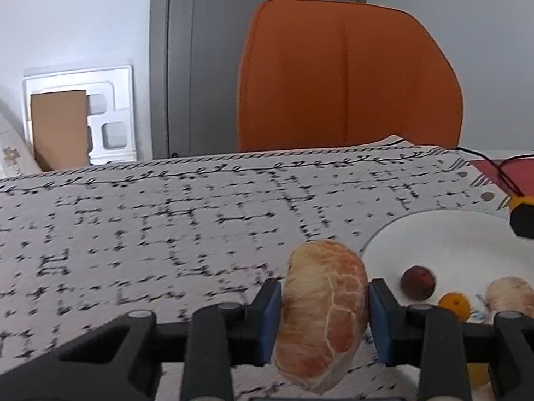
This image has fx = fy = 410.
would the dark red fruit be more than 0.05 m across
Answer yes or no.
No.
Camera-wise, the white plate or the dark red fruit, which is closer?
dark red fruit
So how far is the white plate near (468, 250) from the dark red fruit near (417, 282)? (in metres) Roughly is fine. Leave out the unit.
0.07
